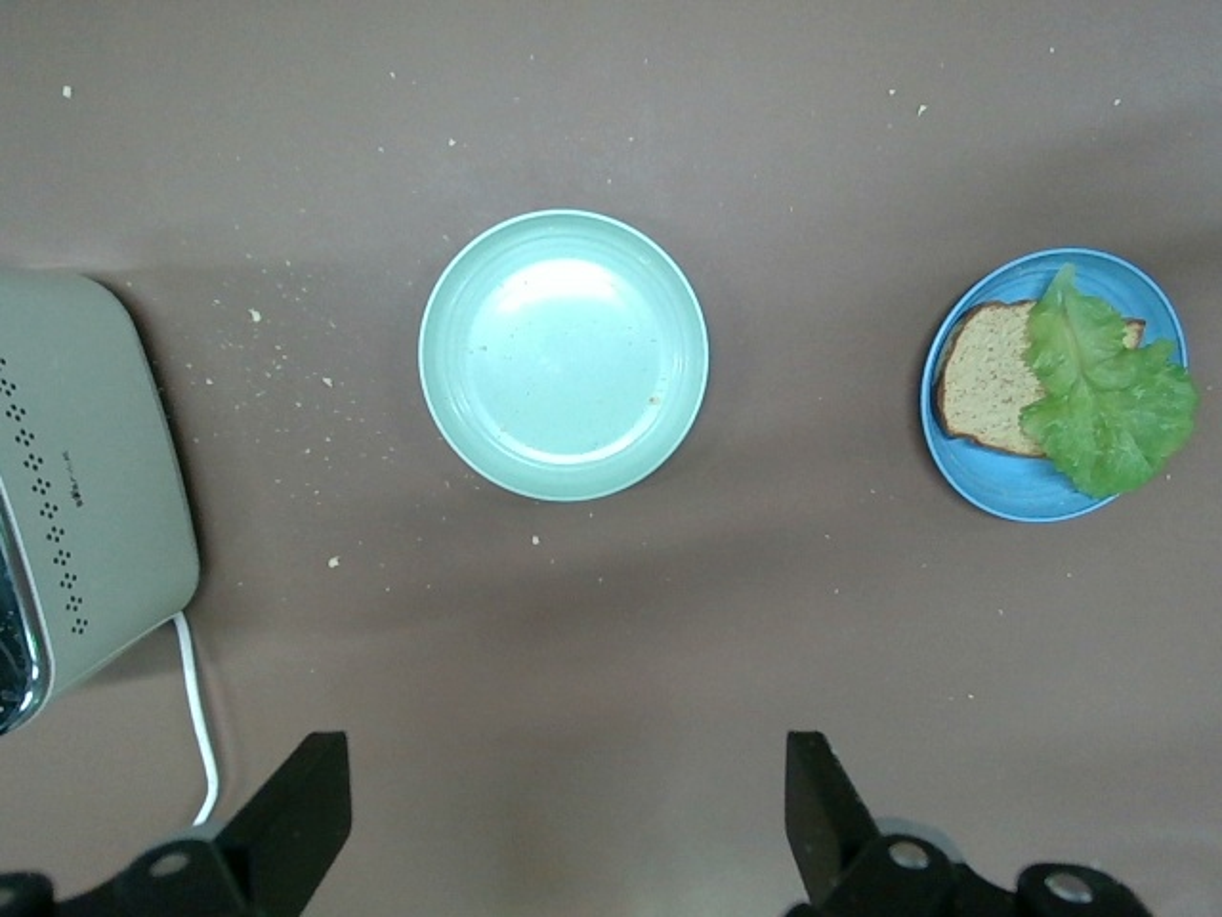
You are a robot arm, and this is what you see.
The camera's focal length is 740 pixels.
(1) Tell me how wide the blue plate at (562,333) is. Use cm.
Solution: 19.9cm
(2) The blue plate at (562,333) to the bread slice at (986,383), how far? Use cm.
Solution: 30.6cm
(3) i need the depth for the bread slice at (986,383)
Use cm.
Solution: 53.0cm
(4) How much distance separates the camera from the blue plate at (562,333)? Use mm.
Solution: 522mm
